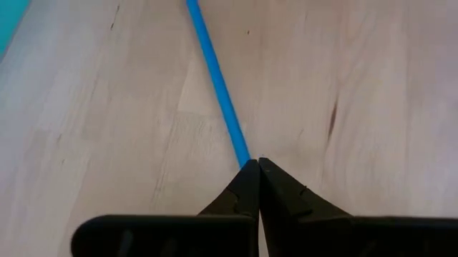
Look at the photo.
Input: Camera view: the blue stick left or right of the gripper?
Output: I'm going with left.
Input: Tell me whether the jaws would still fall short of the blue stick once pushed 2.8 inches along their axis.
Output: No
Input: Which way, up or down in the wrist camera picture, should the jaws move so they point straight at the blue stick?
Output: Go up to aim at the blue stick.
